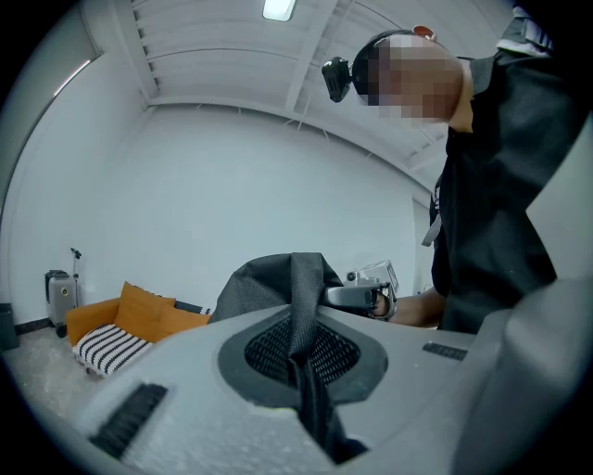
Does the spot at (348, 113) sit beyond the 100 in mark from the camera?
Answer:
nope
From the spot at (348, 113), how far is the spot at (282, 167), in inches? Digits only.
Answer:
41
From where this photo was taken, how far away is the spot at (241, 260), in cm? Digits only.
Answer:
106
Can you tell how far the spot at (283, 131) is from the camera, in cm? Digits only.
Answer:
133
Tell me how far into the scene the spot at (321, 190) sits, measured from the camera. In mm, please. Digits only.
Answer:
1340
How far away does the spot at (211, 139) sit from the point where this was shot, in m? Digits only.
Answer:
1.11
